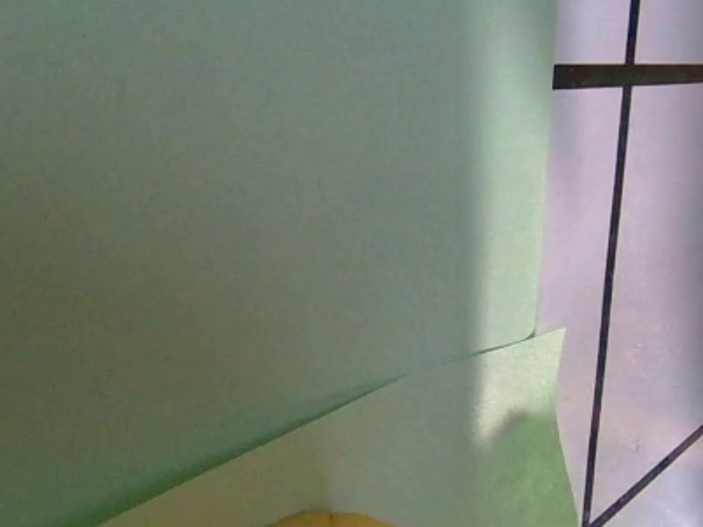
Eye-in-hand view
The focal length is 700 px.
In camera coordinates, point (0, 386) has a depth of 6 centimetres.
From the look of it, point (230, 498) is 8 centimetres from the camera.
The vector from point (172, 188) to point (391, 252) has a length of 3 centimetres.
From point (228, 410) to point (631, 286) it is 11 centimetres.
